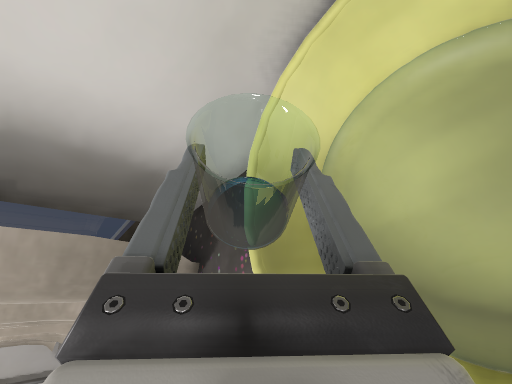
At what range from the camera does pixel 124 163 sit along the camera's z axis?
434 mm

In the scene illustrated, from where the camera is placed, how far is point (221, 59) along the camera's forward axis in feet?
0.933

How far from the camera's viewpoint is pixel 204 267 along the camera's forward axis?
0.533 meters

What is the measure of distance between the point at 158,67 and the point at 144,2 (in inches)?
2.60

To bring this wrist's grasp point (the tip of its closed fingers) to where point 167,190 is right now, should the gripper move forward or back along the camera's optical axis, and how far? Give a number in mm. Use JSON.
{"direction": "back", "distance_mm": 56}

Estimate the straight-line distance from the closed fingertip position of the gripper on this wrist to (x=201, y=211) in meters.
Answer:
0.464

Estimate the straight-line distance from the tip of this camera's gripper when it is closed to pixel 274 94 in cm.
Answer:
14.0

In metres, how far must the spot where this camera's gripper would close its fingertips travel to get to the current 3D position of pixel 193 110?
0.219

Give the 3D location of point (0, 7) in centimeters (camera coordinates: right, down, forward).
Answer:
(-23.1, -16.7, 21.9)

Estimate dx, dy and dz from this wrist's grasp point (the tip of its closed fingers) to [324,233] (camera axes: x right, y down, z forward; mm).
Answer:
(33, 41, -65)

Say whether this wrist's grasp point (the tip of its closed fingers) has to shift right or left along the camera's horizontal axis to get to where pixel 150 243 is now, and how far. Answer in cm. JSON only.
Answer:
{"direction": "left", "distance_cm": 3.1}

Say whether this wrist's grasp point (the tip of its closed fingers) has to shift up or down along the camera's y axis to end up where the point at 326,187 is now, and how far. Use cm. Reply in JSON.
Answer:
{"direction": "down", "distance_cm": 2.2}

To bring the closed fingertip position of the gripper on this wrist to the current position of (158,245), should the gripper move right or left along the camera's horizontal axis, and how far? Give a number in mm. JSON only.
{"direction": "left", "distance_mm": 29}

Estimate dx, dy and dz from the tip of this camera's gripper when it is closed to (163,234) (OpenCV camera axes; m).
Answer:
(-0.029, 0.039, -0.079)

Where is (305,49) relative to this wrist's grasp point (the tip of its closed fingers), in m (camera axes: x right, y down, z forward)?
(0.057, -0.126, 0.088)

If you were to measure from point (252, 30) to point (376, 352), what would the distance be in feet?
0.972

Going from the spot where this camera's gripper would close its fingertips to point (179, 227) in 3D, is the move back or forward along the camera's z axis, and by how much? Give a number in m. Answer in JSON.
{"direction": "back", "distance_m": 0.073}

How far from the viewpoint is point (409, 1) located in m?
0.220

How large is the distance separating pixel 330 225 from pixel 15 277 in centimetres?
46.2

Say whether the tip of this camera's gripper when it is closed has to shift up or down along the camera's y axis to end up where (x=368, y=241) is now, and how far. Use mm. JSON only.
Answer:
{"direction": "down", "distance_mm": 43}
